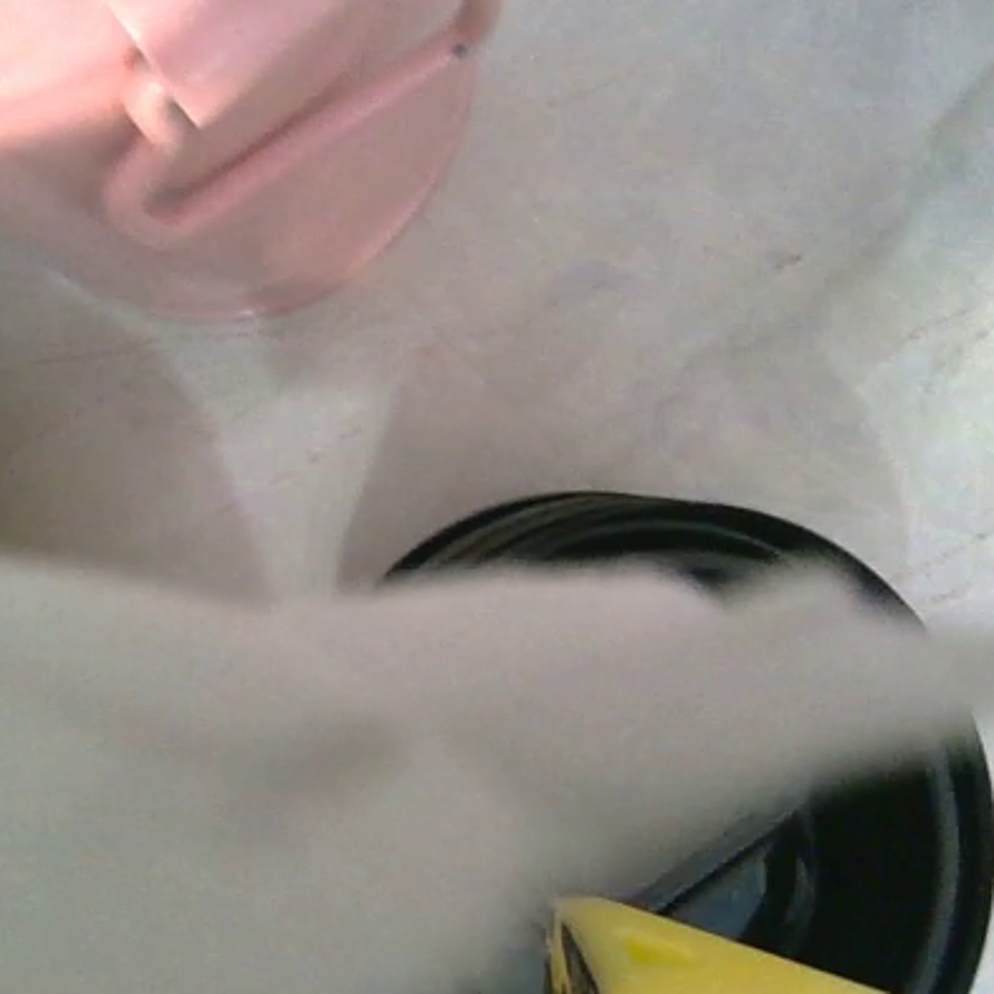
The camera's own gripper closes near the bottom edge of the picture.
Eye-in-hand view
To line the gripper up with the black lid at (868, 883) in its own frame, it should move 3 inches to the right and 1 inch down.
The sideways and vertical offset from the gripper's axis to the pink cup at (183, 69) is 1 inch to the left and 3 inches up.
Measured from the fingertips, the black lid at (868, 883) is 3 inches away.
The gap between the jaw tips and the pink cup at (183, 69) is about 3 inches.
